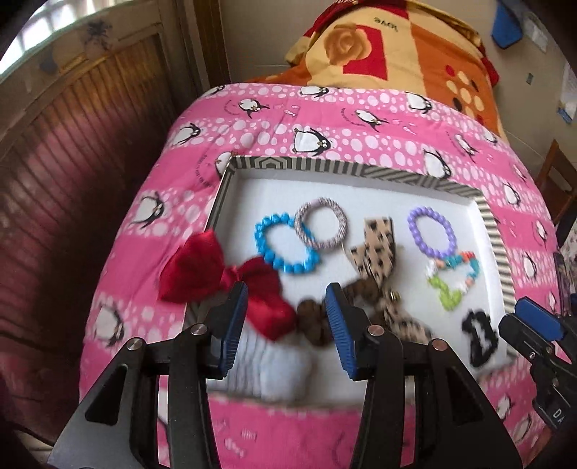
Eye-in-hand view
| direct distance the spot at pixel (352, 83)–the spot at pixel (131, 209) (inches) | 16.5 |
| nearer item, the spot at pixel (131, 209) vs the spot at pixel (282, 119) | spot at pixel (131, 209) |
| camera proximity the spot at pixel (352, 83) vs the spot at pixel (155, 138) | spot at pixel (352, 83) |
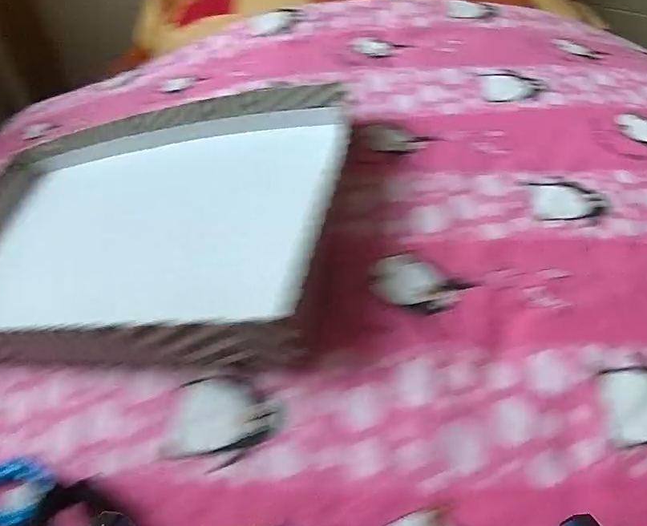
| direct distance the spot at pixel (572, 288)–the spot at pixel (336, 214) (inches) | 5.6 |
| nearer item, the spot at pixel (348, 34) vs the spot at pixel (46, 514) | spot at pixel (46, 514) |
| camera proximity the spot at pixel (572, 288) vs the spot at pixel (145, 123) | spot at pixel (572, 288) |
